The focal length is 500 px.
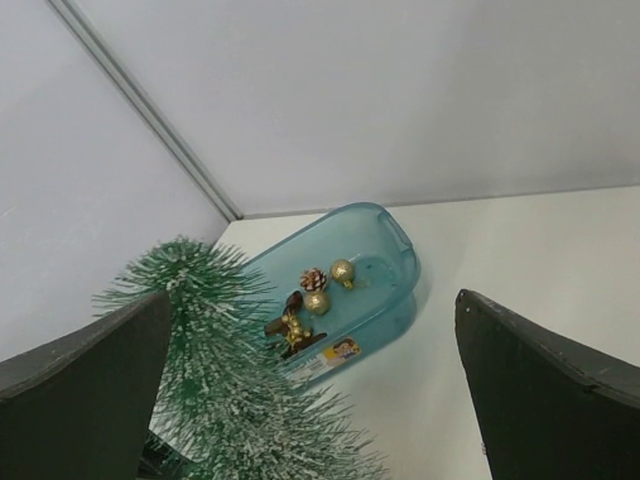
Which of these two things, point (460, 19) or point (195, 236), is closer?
point (460, 19)

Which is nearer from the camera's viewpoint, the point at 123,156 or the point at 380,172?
the point at 380,172

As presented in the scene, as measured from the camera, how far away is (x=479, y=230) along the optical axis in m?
0.710

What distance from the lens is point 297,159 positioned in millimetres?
911

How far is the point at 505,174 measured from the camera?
0.730 m

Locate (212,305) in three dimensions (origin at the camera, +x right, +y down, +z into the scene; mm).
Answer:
(-45, 27, 207)

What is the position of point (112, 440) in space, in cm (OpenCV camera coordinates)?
(-4.5, 4.4, 10.6)

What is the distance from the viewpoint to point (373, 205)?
2.413 feet

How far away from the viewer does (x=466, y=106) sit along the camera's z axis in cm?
67.8

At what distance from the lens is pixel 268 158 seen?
0.945 m

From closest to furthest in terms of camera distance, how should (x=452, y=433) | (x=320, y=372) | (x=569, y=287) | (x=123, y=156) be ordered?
(x=452, y=433), (x=569, y=287), (x=320, y=372), (x=123, y=156)

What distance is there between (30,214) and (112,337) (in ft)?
2.805

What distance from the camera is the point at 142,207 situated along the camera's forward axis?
987 millimetres

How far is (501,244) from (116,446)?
0.635m

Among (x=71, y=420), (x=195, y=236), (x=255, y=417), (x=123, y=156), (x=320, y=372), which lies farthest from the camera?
(x=195, y=236)

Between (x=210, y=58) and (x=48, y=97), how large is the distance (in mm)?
300

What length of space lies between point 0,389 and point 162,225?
38.83 inches

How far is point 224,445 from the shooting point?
10.04 inches

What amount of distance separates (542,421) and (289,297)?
68.9 centimetres

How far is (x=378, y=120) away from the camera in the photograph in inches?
30.00

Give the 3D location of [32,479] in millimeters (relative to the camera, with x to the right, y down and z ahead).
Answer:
(-46, 38, 77)

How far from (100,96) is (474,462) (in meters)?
0.871

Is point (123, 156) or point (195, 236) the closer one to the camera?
point (123, 156)
